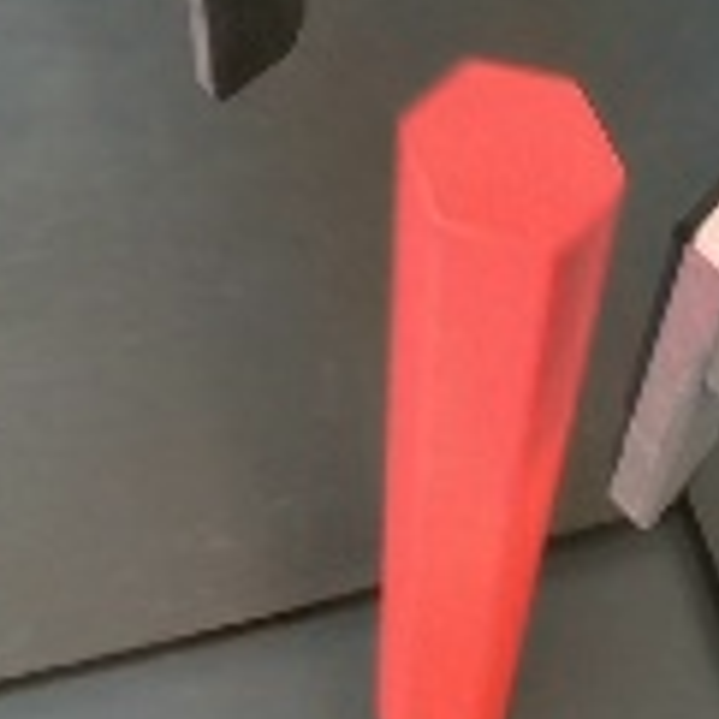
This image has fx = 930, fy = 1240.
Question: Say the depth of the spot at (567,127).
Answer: 139 mm

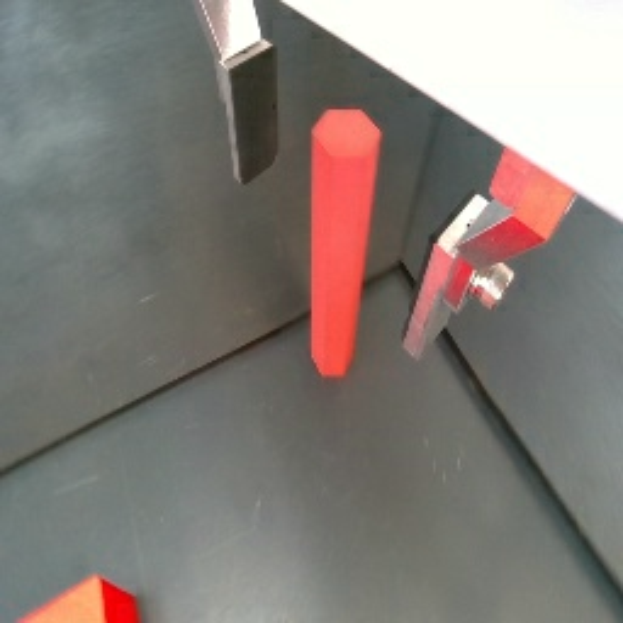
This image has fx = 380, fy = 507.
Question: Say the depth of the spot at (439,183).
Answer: 322 mm

